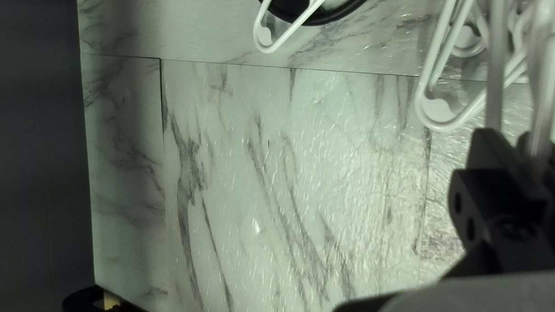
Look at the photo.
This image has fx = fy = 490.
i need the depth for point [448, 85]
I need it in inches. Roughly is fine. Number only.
14
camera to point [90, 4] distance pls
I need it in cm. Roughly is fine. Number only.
61
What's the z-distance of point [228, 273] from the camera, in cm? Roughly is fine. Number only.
52
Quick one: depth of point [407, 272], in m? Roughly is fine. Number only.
0.39
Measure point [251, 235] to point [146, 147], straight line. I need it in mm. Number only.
174
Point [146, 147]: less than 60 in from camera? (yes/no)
yes
